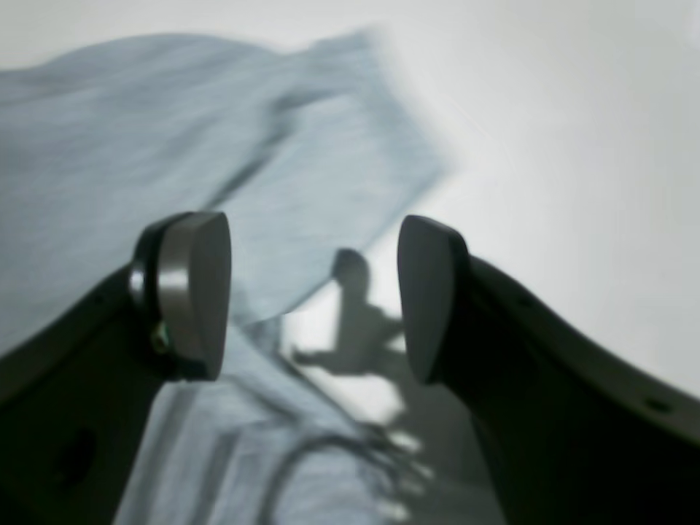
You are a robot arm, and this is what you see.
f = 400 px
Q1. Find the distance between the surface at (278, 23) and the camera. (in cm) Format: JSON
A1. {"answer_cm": 27.9}

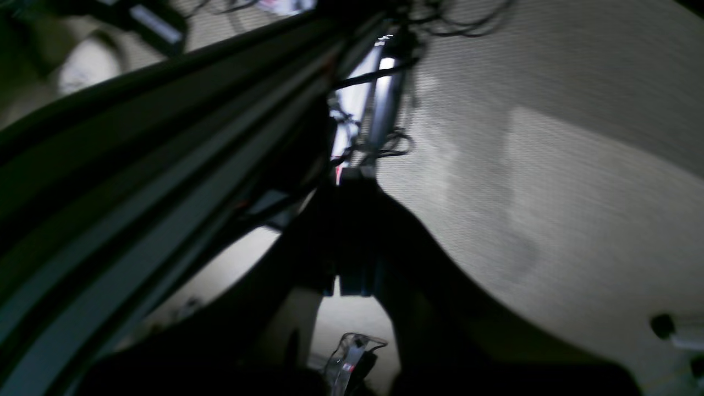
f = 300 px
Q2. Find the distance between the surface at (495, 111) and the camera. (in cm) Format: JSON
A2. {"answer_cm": 55.9}

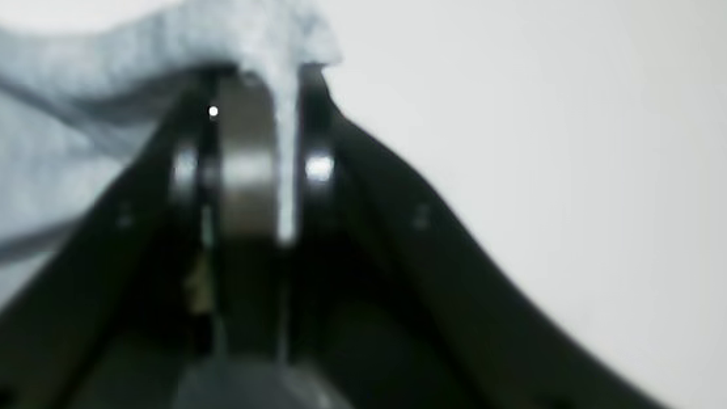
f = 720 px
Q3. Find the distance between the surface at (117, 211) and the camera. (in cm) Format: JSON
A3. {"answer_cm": 8.3}

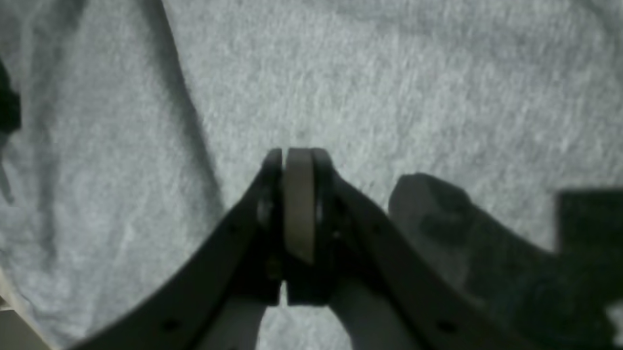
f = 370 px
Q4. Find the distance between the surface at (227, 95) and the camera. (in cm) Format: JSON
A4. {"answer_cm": 21.7}

